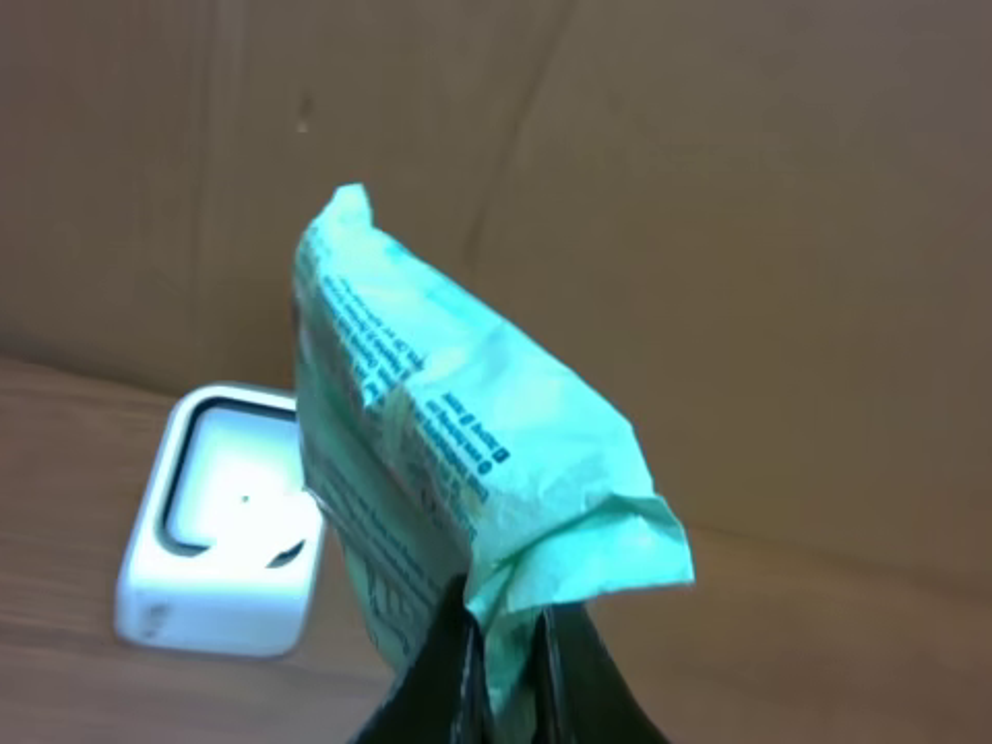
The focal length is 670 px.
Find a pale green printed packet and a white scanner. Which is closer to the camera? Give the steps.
Pale green printed packet: at (443, 447), depth ≈ 9.0 cm
White scanner: at (226, 515), depth ≈ 34.3 cm
Comparison: 9.0 < 34.3
Closer: pale green printed packet
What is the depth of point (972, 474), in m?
0.504
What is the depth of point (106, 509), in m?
0.394
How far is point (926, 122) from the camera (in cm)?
31.6
